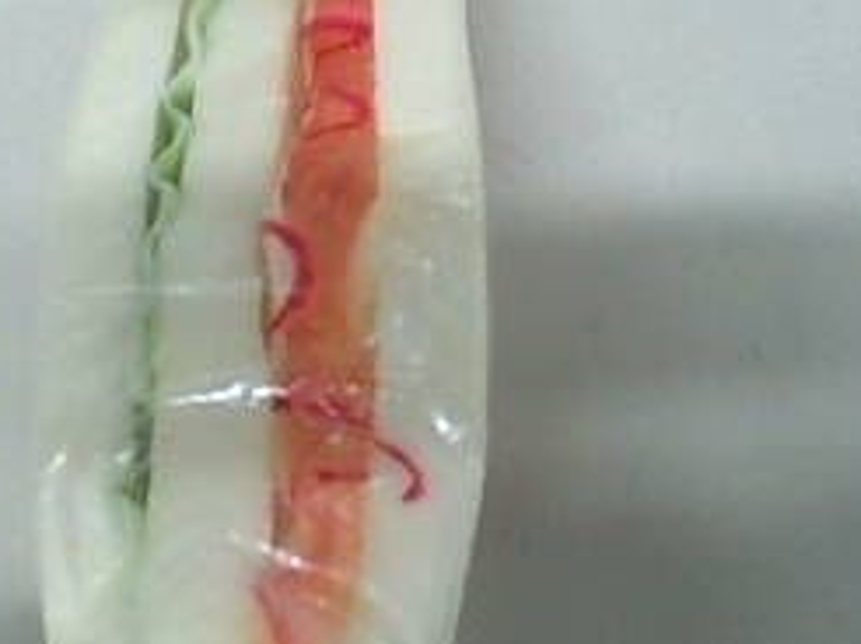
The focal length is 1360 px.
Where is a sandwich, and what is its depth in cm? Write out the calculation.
Location: (264, 526)
Endpoints: (36, 498), (481, 498)
Size in pixels = 481 - 36 = 445 px
True size ≈ 4.5 cm
Distance from the camera = focal length · true size / size in pixels = 1360 · 4.5 / 445 = 13.8 cm
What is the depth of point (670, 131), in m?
0.226
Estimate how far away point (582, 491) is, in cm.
23.9
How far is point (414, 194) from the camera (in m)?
0.147
